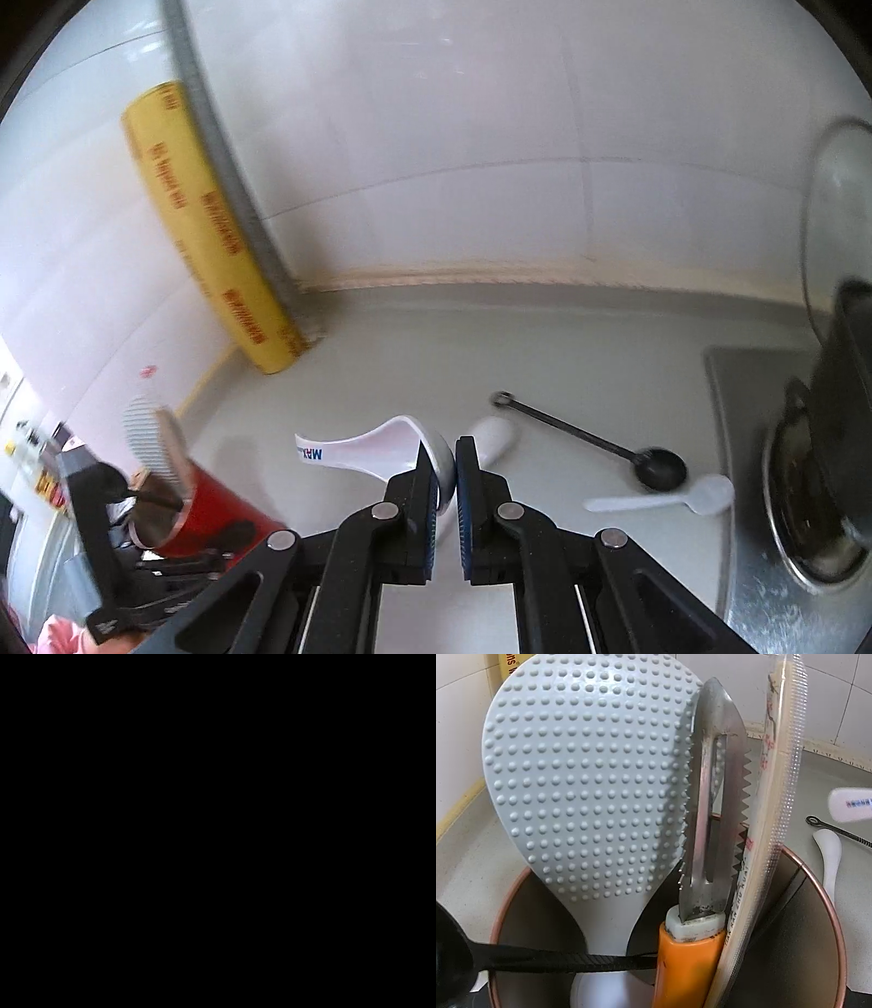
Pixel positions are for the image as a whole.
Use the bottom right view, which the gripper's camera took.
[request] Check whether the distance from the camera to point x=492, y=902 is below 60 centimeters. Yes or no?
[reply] yes
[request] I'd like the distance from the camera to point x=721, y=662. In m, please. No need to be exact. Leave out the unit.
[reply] 0.41
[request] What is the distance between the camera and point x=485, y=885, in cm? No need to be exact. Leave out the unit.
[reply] 27
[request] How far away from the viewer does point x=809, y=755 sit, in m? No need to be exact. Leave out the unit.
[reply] 0.47
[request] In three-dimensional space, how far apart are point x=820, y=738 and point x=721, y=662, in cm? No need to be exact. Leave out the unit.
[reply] 25
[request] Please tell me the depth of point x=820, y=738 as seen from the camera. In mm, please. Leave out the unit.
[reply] 442
